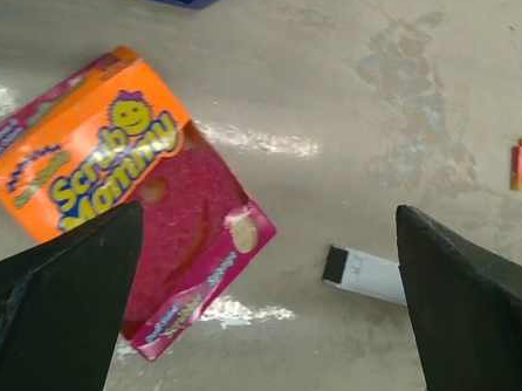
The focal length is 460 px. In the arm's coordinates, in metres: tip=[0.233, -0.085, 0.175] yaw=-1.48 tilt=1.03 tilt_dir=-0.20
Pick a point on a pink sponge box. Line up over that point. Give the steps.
Pink sponge box: at (107, 138)
Where the gripper would land: (178, 203)
Error right in the image ≈ -0.040 m
Error up in the image ≈ 0.034 m
Image right, in the arm's axes = (cos(yaw), sin(yaw)) = (cos(-1.48), sin(-1.48)) = (0.091, -0.996)
Image up, in the arm's axes = (-sin(yaw), cos(yaw)) = (0.996, 0.091)
Move = error right × image right + error up × image up = -0.040 × (0.091, -0.996) + 0.034 × (0.996, 0.091) = (0.030, 0.043) m
New position = tip + move = (0.233, -0.085) + (0.030, 0.043) = (0.263, -0.042) m
Distance to move = √(0.030² + 0.043²) = 0.052 m
Lined up before the move (within 0.02 m)? 0.052 ≥ 0.02, so no
